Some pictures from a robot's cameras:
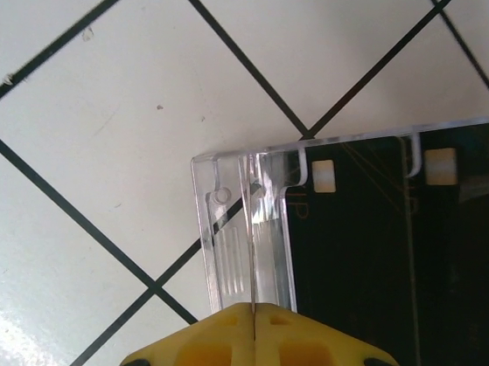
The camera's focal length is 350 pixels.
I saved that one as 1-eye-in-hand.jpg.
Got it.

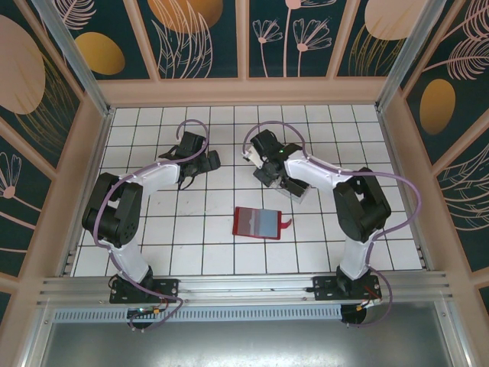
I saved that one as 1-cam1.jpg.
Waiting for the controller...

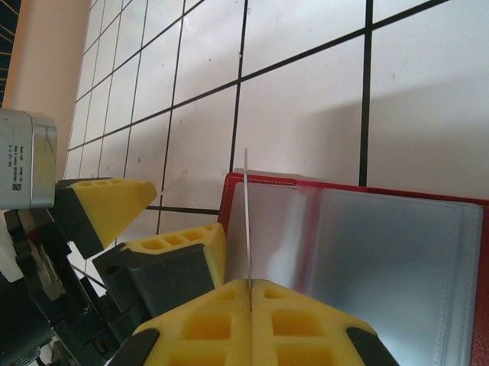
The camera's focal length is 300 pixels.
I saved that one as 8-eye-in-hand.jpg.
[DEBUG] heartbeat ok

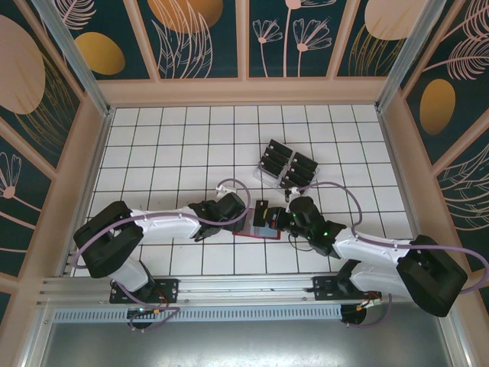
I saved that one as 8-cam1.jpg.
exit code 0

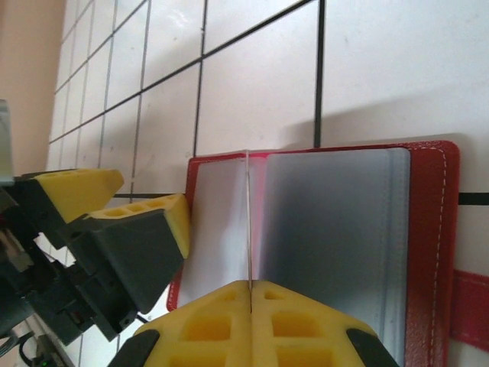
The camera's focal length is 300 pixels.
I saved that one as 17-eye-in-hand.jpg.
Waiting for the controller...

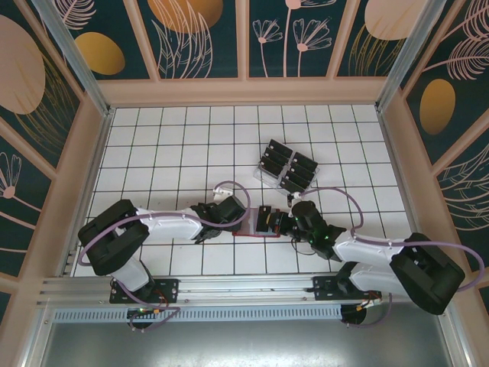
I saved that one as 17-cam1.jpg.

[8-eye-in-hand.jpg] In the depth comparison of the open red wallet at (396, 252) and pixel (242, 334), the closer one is pixel (242, 334).
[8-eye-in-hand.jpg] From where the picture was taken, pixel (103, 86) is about 49 cm away.
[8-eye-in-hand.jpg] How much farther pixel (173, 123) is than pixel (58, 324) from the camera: 16 cm.
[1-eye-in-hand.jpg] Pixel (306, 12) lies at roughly 16 cm from the camera.
